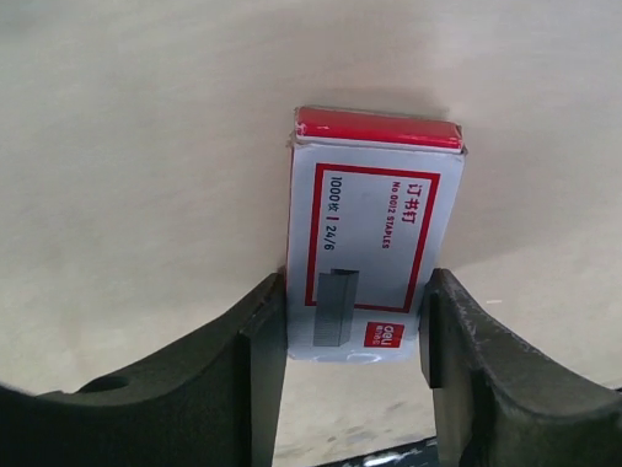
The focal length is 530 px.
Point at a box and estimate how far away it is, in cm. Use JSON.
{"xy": [377, 162], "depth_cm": 11.3}
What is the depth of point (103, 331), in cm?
15.1
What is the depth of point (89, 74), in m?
0.112
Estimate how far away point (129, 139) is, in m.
0.121
